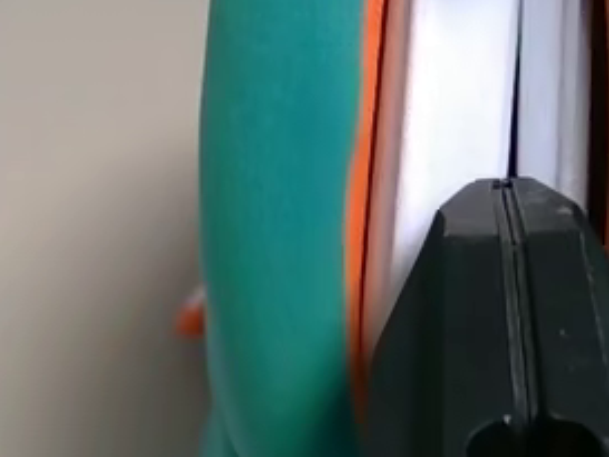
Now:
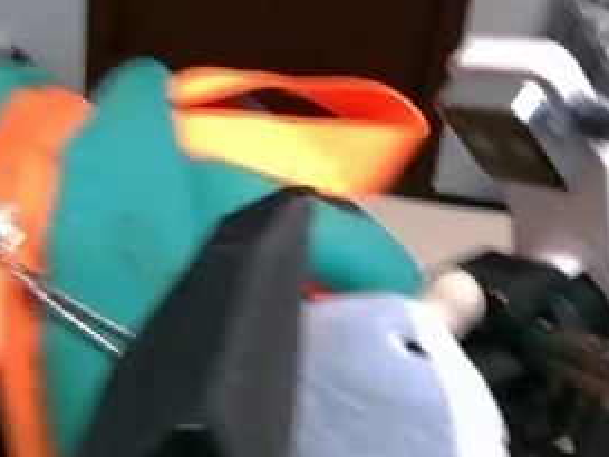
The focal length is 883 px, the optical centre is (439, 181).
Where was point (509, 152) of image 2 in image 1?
out of view
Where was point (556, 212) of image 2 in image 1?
out of view
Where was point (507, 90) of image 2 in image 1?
out of view
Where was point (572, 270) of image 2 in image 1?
out of view
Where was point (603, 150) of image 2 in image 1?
out of view
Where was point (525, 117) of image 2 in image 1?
out of view
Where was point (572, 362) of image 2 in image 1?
out of view
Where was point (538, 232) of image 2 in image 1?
out of view
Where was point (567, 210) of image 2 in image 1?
out of view
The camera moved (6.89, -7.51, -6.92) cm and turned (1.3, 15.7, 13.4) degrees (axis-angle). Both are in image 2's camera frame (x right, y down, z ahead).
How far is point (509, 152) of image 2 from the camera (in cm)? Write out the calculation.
Match in image 1: out of view, so can't triangulate
Estimated depth ~ 29.0 cm
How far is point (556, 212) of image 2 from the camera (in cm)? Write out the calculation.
Match in image 1: out of view, so can't triangulate
Estimated depth ~ 30.4 cm
